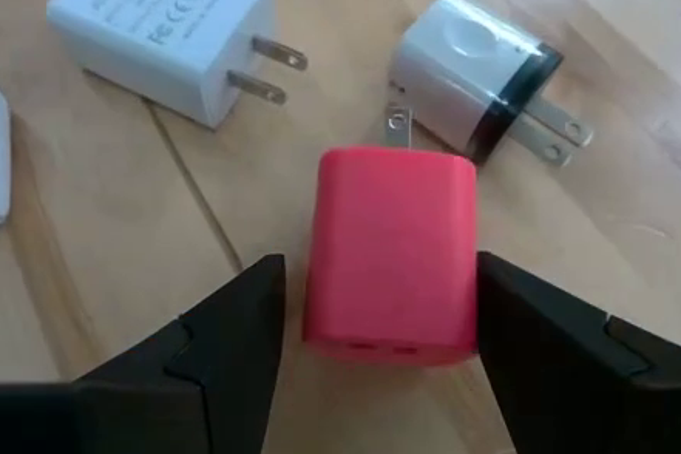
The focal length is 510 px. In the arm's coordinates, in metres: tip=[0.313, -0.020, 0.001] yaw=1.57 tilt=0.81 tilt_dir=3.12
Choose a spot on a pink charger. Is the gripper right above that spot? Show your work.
Pink charger: at (393, 255)
Where the gripper would land: (391, 284)
Offset right in the picture ≈ -0.001 m
Offset up in the picture ≈ 0.001 m
Picture right, in the arm's axes = (cos(yaw), sin(yaw)) = (cos(1.57), sin(1.57)) = (0.001, 1.000)
Picture up, in the arm's axes = (-sin(yaw), cos(yaw)) = (-1.000, 0.001)
Move = offset right · picture right + offset up · picture up = -0.001 · (0.001, 1.000) + 0.001 · (-1.000, 0.001) = (-0.001, -0.001) m
Goal = tip + move = (0.313, -0.020) + (-0.001, -0.001) = (0.312, -0.021) m
Distance to move = √((-0.001)² + (-0.001)²) = 0.001 m
Lined up (within 0.02 m)? 0.001 < 0.02, so yes
